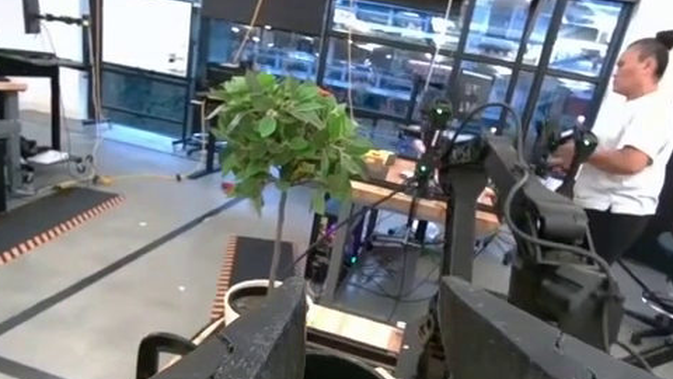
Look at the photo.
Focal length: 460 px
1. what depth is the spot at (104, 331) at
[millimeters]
2170 mm
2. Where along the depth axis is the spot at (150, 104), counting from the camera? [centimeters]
535.6 cm
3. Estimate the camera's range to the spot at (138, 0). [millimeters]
5103 mm
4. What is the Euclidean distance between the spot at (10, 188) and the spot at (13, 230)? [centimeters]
73.3 cm
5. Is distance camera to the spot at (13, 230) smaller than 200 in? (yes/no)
yes
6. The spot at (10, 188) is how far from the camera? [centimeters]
361.9 cm
